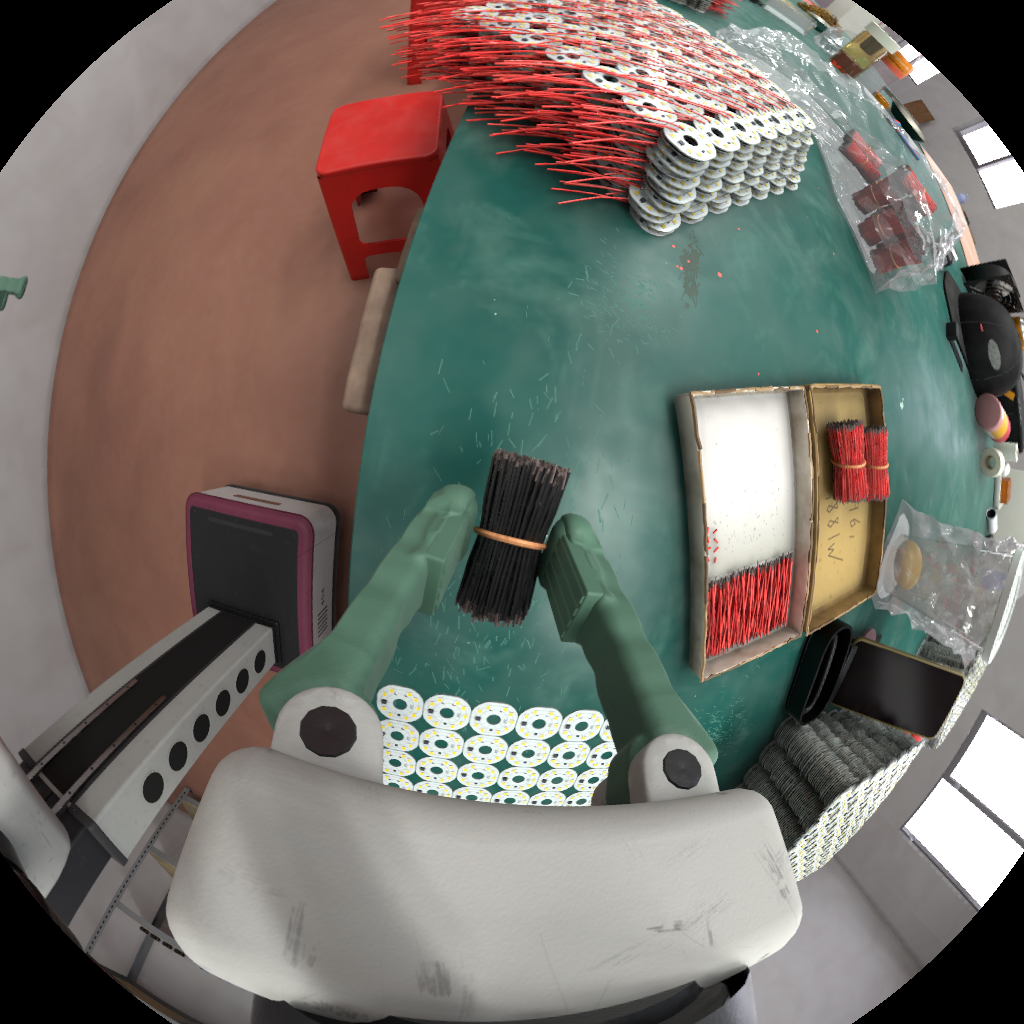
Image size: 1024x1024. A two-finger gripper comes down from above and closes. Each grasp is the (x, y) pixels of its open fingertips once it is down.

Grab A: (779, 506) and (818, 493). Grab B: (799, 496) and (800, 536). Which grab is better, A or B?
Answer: A

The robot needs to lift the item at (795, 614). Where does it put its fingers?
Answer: [[661, 446], [707, 464]]

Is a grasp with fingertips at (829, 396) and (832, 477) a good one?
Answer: No

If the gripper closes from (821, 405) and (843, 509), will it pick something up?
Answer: Yes

